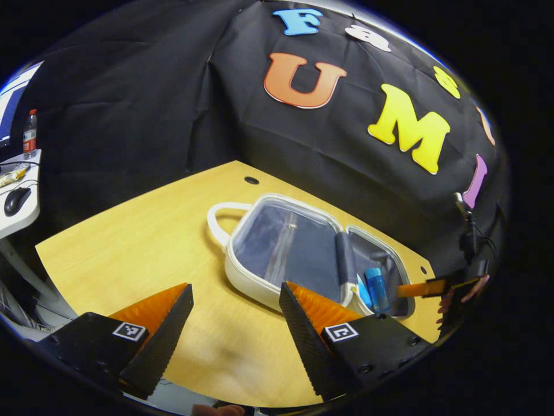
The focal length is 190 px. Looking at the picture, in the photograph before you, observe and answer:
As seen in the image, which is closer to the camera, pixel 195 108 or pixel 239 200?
pixel 239 200

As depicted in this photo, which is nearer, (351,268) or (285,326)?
(285,326)

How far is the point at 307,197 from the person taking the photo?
660mm

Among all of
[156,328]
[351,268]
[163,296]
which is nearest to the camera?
[156,328]

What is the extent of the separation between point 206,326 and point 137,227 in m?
0.22

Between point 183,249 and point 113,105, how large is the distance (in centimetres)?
64.4

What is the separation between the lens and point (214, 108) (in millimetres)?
623

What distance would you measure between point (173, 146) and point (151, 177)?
6.93 inches

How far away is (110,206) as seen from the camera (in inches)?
20.62

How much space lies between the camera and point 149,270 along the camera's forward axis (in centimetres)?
19.5

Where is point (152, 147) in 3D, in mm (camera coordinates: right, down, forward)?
(-467, -274, 551)

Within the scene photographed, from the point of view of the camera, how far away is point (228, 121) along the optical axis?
65.5 centimetres

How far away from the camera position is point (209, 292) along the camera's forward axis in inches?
8.45

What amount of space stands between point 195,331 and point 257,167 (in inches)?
26.55

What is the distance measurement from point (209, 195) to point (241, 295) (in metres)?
0.28

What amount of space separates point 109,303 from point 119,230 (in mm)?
146

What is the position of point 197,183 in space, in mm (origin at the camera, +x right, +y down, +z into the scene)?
(-202, -73, 435)

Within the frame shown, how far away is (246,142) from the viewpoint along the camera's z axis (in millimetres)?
685

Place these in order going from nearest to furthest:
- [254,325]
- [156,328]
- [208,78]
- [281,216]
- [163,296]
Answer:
[156,328], [163,296], [254,325], [281,216], [208,78]

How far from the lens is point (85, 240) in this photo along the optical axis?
0.16 metres

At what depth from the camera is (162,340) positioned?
0.184 ft

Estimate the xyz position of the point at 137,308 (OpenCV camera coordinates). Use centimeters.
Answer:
(-8.3, 7.4, 7.3)
